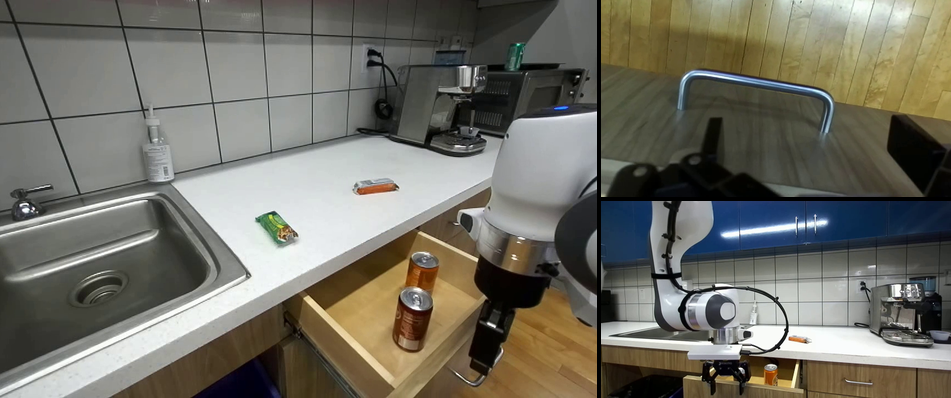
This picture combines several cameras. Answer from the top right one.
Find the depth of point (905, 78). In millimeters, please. 1041 millimeters
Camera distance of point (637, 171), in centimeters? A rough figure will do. 10 centimeters
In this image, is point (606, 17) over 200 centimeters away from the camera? No
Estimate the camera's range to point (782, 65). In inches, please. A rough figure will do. 39 inches
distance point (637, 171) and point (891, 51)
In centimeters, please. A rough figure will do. 101 centimeters
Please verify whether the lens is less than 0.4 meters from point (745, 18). No
